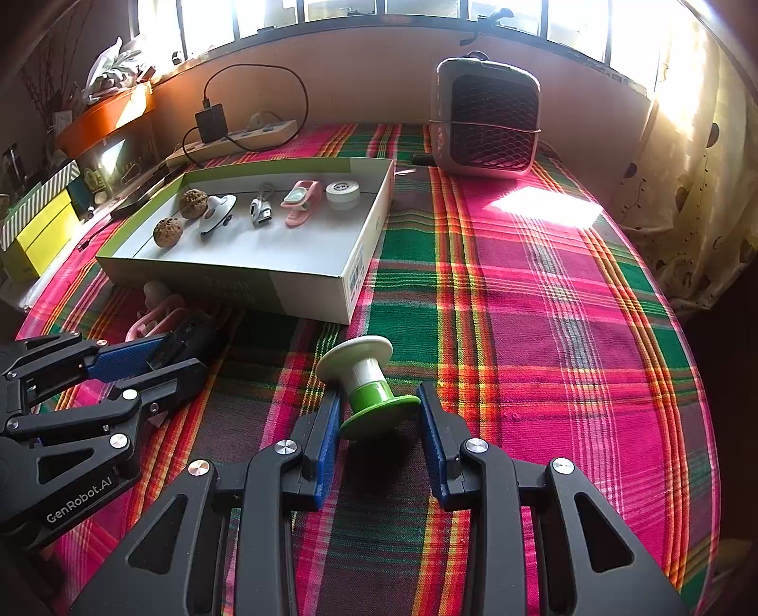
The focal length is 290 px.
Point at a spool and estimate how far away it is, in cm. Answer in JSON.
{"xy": [354, 362], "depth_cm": 11.2}
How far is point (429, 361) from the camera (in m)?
0.140
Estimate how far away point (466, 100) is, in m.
0.207
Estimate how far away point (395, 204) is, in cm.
23.5
